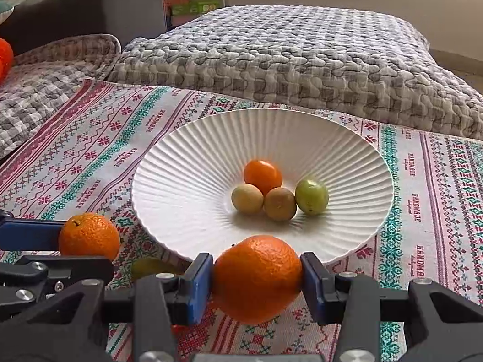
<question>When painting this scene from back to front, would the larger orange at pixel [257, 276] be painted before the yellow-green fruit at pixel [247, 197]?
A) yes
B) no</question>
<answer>B</answer>
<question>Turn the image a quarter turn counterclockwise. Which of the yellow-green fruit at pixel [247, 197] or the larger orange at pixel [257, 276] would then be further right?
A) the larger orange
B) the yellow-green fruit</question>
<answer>A</answer>
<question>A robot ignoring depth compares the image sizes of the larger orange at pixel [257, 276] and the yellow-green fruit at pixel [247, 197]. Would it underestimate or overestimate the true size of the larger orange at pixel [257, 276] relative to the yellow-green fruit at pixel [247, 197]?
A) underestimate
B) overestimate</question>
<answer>B</answer>
